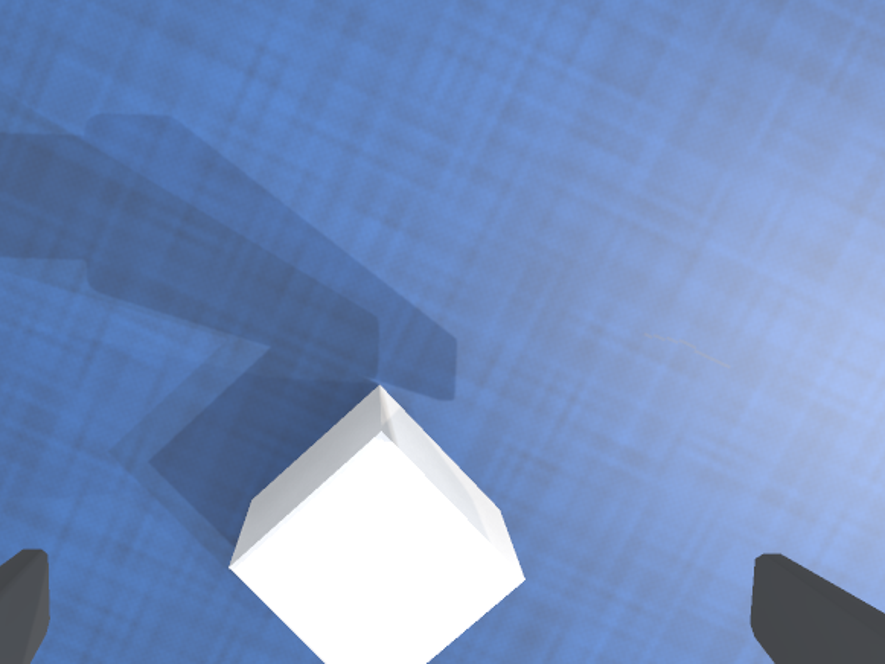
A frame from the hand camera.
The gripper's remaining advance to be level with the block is 3 cm.
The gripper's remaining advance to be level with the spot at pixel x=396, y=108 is 5 cm.
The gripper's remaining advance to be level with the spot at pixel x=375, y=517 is 3 cm.
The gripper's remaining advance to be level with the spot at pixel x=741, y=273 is 5 cm.
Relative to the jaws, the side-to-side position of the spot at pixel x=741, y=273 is 7 cm right.
